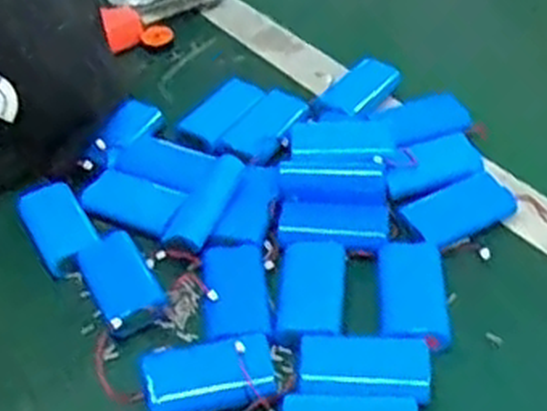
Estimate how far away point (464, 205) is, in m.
0.566
